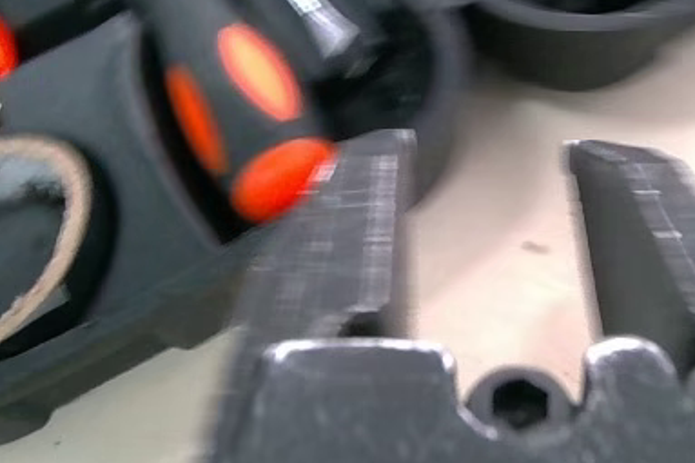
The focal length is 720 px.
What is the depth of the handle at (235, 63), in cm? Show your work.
Actual span: about 2.5 cm
Edge pixels: (171, 100), (272, 44)
Apparent span = sqrt((272 - 171)^2 + (100 - 44)^2) = 115 px
Depth = focal length * actual span / apparent span = 720 * 2.5 / 115 = 15.7 cm
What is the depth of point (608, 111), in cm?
16.5
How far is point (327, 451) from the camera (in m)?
0.049
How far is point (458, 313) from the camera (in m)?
0.142
